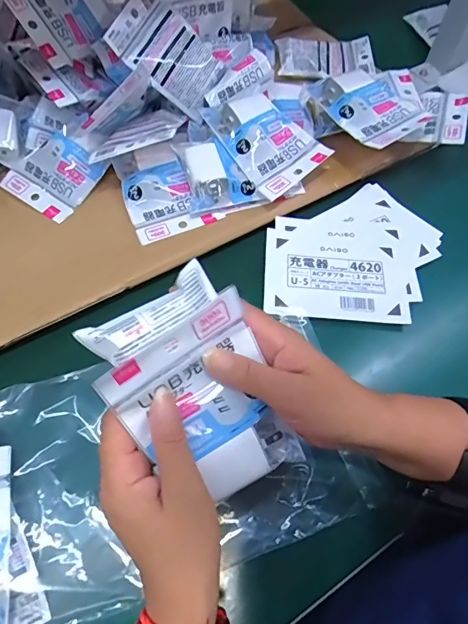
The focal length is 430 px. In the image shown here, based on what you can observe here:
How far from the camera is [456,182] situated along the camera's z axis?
1.701ft

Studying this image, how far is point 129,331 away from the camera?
24.5cm

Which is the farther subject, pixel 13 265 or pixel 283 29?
pixel 283 29

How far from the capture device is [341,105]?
0.479m

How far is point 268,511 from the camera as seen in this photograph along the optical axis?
34.6cm

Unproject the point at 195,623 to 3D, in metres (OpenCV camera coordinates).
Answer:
(-0.020, 0.165, 0.226)

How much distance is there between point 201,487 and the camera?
0.253m

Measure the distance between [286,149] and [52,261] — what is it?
29.6 cm

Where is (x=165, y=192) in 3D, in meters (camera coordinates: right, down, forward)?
(-0.077, -0.134, 0.479)

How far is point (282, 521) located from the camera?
1.121 ft

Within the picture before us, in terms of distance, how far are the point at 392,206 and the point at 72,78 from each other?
1.330 feet

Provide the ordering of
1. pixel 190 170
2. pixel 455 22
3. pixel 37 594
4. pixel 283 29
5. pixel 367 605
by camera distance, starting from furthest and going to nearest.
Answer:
1. pixel 283 29
2. pixel 455 22
3. pixel 190 170
4. pixel 37 594
5. pixel 367 605

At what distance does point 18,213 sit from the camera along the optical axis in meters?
0.491

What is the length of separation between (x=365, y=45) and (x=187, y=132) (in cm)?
32.3

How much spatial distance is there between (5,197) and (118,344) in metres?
0.351

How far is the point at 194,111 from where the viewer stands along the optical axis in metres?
0.517

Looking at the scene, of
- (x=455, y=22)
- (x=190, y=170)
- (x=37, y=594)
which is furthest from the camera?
(x=455, y=22)

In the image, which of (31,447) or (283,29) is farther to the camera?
(283,29)

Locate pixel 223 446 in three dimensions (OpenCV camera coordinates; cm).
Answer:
(-0.6, 8.3, 26.5)

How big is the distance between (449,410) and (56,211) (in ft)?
1.417

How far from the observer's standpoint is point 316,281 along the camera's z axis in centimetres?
44.6

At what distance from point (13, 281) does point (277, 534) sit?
1.218 feet

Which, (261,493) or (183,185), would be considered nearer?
(261,493)
